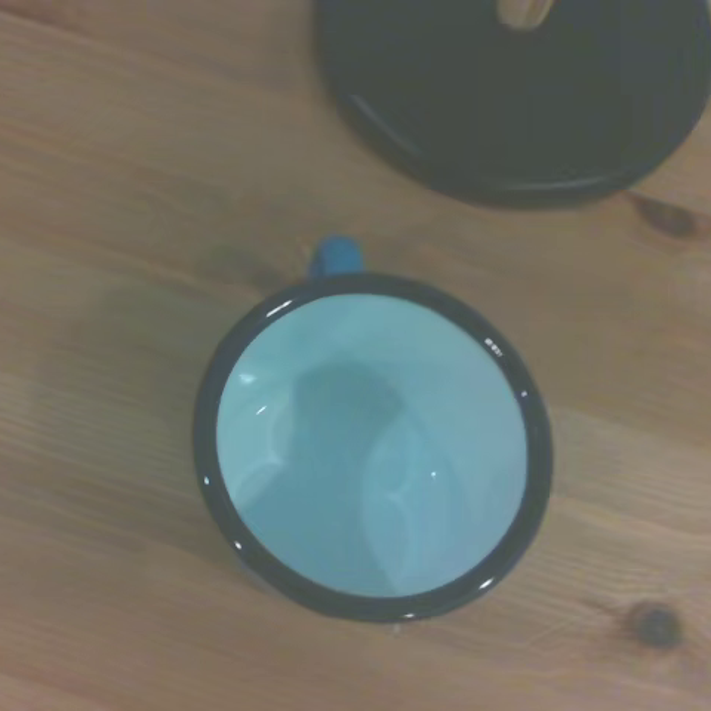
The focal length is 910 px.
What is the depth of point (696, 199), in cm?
34.1
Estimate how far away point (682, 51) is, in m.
0.340
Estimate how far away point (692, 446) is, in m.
0.311
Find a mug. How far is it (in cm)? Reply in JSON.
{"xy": [371, 430], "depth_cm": 30.6}
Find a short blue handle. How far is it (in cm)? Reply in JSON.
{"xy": [338, 255], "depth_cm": 26.8}
